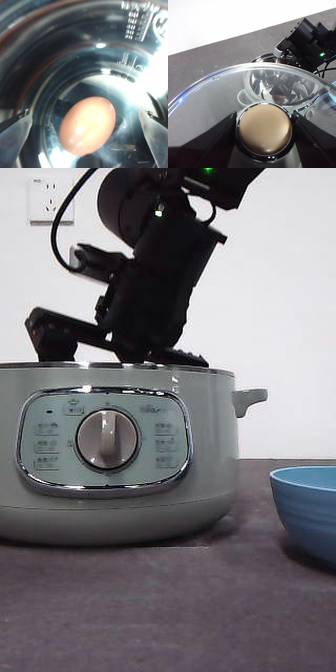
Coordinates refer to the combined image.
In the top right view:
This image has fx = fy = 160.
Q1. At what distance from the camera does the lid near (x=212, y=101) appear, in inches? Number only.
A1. 7.8

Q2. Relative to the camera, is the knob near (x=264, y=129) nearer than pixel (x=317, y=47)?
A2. yep

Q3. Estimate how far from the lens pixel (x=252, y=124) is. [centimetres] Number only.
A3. 10.6

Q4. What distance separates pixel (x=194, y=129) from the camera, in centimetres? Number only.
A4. 18.2

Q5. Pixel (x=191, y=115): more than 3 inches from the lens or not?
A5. yep

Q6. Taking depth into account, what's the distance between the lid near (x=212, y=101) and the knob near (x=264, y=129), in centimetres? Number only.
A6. 11.1

